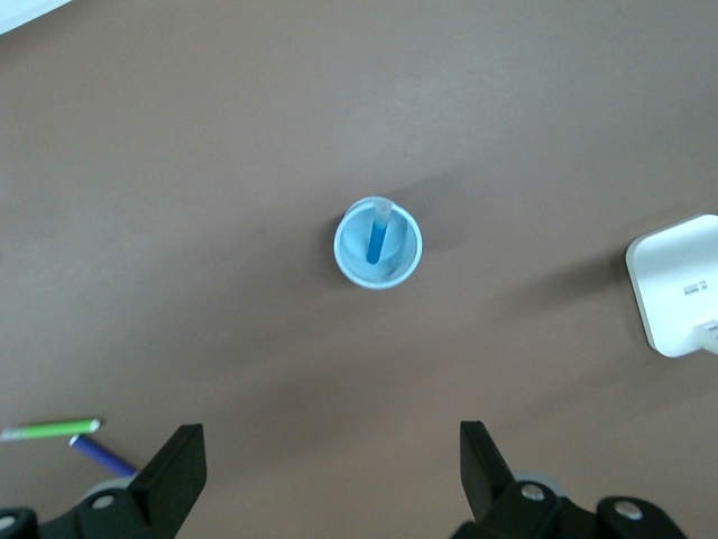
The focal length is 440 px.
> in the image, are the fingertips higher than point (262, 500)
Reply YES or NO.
YES.
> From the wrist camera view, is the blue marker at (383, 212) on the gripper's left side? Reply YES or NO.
NO.
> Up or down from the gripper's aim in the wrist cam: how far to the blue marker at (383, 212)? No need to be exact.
Up: 3in.
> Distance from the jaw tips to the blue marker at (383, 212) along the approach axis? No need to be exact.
~11in.
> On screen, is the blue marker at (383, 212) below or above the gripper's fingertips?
Above.
